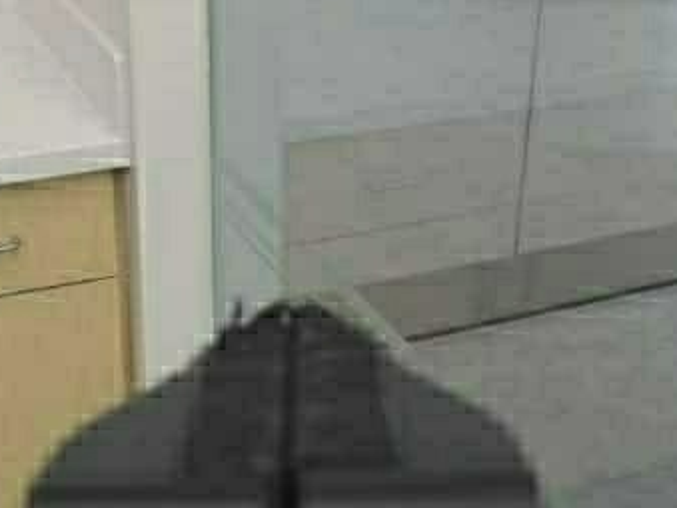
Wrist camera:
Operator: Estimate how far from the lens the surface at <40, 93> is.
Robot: 155.5 cm, roughly.
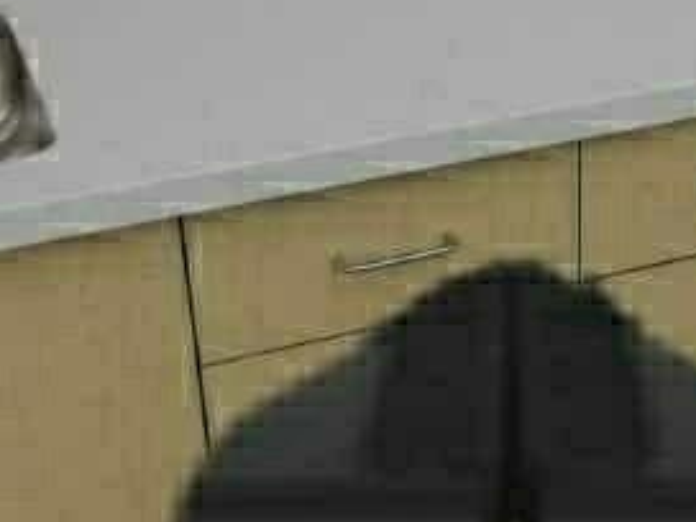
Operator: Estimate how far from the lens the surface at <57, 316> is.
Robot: 130.3 cm, roughly.
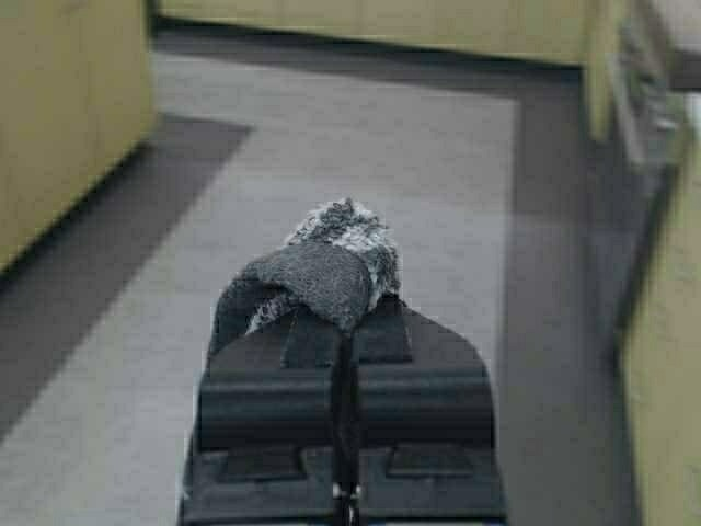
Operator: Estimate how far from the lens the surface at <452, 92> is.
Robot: 330.2 cm, roughly.
